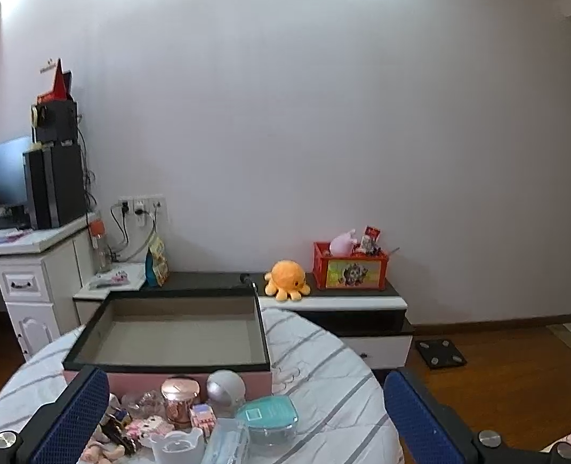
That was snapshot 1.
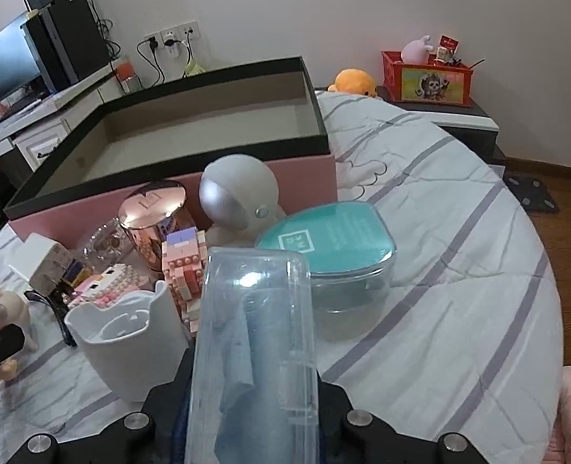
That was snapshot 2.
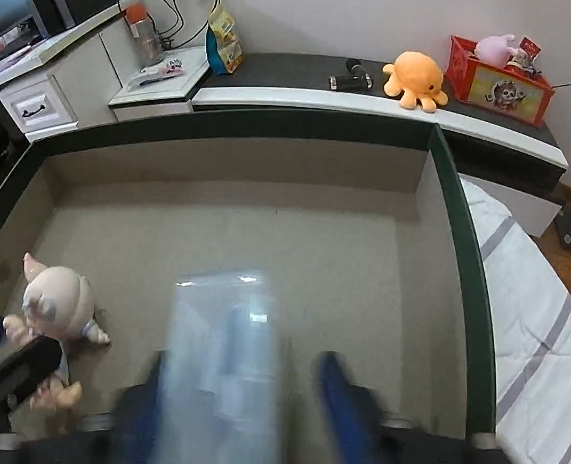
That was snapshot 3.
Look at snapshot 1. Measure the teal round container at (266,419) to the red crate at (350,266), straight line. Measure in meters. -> 1.17
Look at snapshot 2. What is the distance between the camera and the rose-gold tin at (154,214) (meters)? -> 0.18
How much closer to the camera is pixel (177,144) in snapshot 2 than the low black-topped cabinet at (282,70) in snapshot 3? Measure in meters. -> 0.63
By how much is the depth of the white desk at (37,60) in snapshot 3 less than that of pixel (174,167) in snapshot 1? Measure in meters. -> 0.88
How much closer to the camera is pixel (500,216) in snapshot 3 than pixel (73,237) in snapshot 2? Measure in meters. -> 0.04
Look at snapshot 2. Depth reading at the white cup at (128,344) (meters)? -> 0.12
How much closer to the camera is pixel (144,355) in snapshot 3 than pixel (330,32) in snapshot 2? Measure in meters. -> 1.00
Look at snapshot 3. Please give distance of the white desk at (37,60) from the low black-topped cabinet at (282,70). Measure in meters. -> 0.73
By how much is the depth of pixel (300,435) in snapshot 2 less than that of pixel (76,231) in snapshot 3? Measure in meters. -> 0.13
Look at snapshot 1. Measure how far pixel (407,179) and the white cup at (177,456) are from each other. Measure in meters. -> 1.61
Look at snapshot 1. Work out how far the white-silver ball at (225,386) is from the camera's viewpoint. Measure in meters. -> 0.33
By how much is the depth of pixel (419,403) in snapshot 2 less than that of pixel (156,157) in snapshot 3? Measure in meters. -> 0.08
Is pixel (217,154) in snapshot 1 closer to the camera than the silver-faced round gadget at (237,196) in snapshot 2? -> Nope.
